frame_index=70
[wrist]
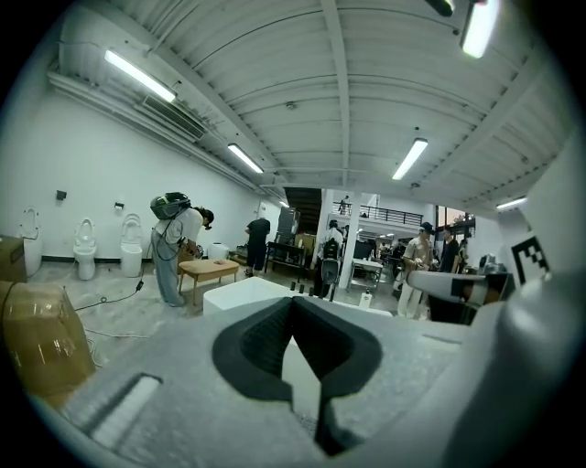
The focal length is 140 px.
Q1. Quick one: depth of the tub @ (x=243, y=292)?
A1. roughly 4 ft

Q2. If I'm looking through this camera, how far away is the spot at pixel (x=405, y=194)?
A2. roughly 10 ft

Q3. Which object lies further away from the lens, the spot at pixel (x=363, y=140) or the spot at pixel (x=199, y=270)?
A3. the spot at pixel (x=363, y=140)

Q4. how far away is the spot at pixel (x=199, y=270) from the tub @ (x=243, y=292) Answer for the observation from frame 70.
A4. roughly 3 ft

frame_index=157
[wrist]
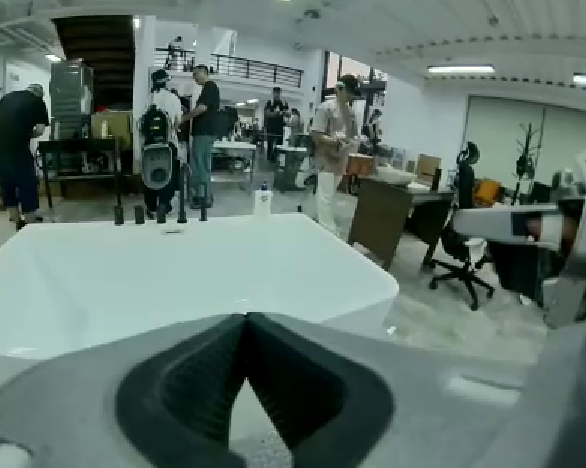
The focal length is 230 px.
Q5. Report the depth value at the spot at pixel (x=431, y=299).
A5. roughly 6 ft

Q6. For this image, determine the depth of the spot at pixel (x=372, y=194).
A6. roughly 6 ft

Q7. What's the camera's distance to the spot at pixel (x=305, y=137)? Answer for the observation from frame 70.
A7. roughly 7 ft

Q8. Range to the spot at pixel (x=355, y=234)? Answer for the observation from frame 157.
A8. roughly 6 ft

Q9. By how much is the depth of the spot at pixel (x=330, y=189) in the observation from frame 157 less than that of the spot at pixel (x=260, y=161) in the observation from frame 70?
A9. 3 ft

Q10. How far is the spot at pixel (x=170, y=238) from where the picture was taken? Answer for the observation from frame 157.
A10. roughly 3 ft

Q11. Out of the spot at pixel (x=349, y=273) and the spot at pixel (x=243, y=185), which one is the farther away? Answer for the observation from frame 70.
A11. the spot at pixel (x=243, y=185)

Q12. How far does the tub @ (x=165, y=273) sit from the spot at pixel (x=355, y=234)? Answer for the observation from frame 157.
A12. roughly 5 ft

